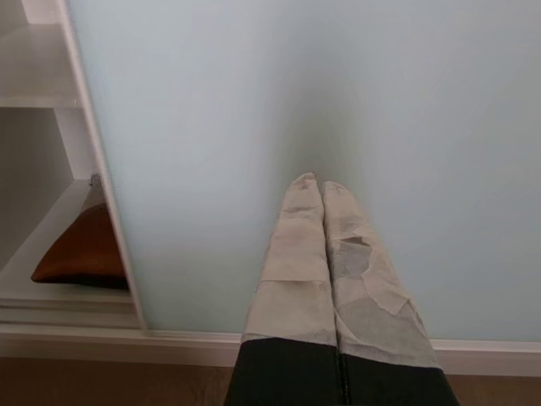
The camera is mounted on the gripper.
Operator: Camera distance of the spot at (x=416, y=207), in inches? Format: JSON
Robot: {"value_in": 27.7}
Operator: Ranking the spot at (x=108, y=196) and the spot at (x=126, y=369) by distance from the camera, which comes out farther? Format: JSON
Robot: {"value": "spot at (x=126, y=369)"}
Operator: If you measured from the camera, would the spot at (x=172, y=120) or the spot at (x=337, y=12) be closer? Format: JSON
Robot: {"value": "spot at (x=337, y=12)"}
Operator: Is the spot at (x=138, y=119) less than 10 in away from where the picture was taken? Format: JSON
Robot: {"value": false}
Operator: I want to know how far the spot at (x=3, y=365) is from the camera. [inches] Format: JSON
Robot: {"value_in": 36.6}
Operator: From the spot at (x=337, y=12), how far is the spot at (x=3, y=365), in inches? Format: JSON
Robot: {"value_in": 37.2}
